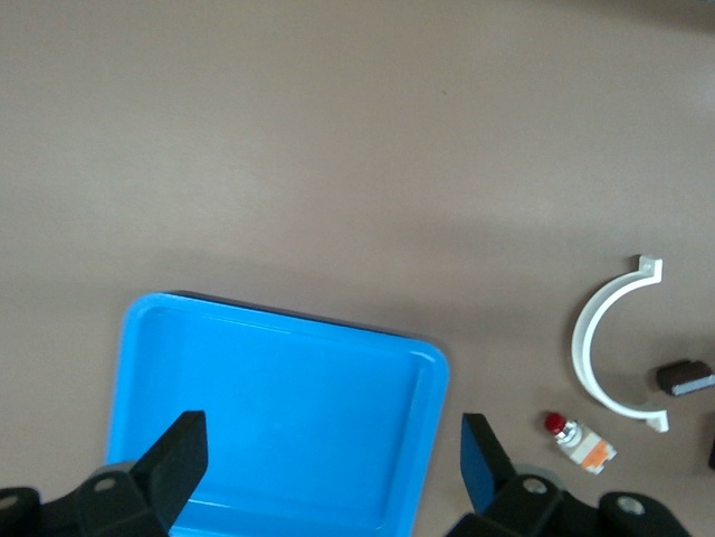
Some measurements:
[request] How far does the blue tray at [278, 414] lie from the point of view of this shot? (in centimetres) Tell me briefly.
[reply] Maybe 47.4 cm.
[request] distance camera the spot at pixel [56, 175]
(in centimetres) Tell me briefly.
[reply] Looks like 43.0 cm.
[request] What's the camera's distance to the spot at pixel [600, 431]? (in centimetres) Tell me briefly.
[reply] Maybe 50.1 cm.
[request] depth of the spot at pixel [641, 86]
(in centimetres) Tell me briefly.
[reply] Roughly 44.9 cm from the viewpoint.
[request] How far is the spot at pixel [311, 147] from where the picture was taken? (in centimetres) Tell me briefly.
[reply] Around 44.0 cm.
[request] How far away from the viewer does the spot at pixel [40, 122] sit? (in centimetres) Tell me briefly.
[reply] 42.3 cm.
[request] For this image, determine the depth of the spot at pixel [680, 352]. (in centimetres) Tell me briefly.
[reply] Around 49.3 cm.
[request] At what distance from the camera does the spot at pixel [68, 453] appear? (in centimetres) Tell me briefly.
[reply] It's about 46.9 cm away.
